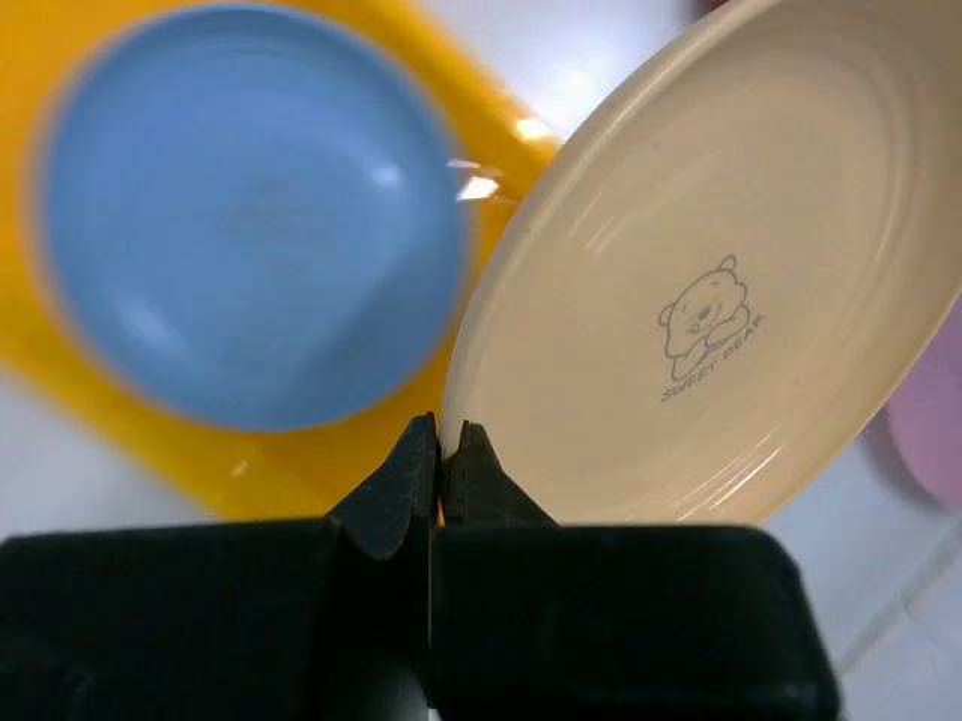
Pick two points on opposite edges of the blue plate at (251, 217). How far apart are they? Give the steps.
Physical size ≈ 19.4 cm
Opposite edges: (47, 251), (456, 183)
Size in pixels = √((456 - 47)² + (251 - 183)²) = 415 px
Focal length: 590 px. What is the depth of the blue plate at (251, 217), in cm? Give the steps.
Distance from the camera = focal length × physical size / size in pixels = 590 × 19.4 / 415 = 27.6 cm
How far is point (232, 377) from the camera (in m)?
0.30
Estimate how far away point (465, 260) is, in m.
0.30
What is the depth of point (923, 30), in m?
0.14
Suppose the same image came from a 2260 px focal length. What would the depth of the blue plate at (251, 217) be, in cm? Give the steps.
Distance from the camera = focal length × physical size / size in pixels = 2260 × 19.4 / 415 = 105.6 cm
